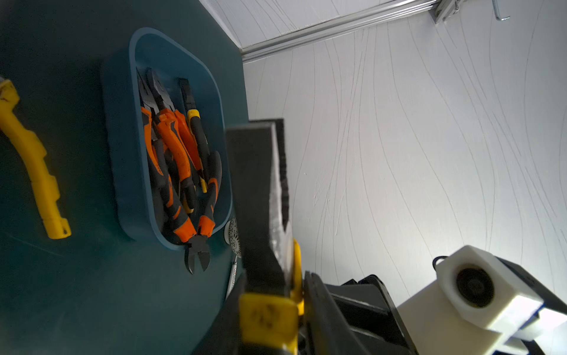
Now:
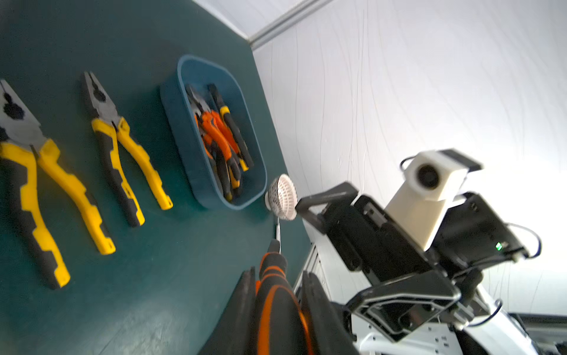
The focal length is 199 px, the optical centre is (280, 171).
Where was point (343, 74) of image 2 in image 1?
[333, 109]
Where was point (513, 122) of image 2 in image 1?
[485, 194]
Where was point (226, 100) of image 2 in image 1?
[199, 102]
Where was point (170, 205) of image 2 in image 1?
[65, 233]
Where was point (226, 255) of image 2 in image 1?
[152, 310]
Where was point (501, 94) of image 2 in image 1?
[477, 165]
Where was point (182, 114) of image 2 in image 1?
[123, 103]
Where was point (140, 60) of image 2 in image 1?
[81, 17]
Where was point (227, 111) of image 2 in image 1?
[196, 115]
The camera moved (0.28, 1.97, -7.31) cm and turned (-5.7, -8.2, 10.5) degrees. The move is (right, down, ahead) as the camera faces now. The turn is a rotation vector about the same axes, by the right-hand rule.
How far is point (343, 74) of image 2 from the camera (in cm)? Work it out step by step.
Same point in image 1: (333, 109)
Lens distortion: small, but non-square pixels can throw off triangulation
Depth ≈ 62.4 cm
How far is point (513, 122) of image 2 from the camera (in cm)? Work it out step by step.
Same point in image 1: (485, 194)
Lens distortion: small
With the camera's turn undone = (485, 194) rotated by (5.7, 8.2, -10.5) degrees = (554, 129)
Shift in x = 554 − 513 = 41 px
Pixels from centre = 554 − 280 = 274 px
Depth = (focal length × move right − pixels from centre × move ahead) ÷ shift = (199 × 0.28 − 274 × (-7.31)) ÷ 41 = (55.72 − (-2002.94)) ÷ 41 = 2058.66 ÷ 41 = 50.2 cm
